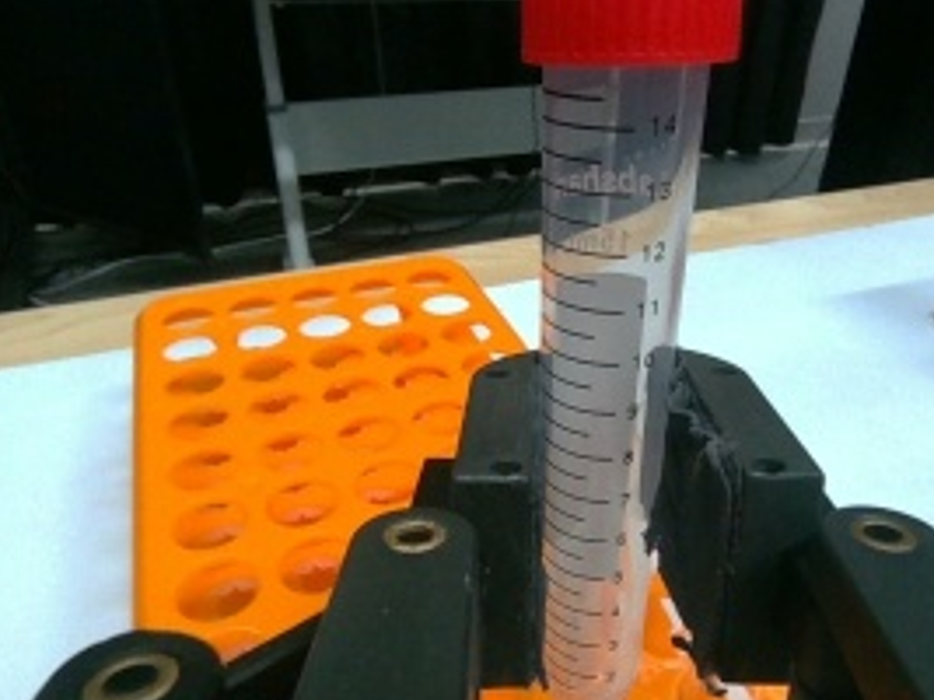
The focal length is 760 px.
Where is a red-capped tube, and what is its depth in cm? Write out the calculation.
Location: (617, 19)
Edges: (522, 19), (739, 19)
Size in pixels = 739 − 522 = 217 px
Actual size ≈ 1.8 cm
Depth = focal length × actual size / size in pixels = 760 × 1.8 / 217 = 6.3 cm
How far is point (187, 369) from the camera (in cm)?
24.5
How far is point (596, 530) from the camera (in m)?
0.088
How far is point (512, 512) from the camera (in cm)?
7.5
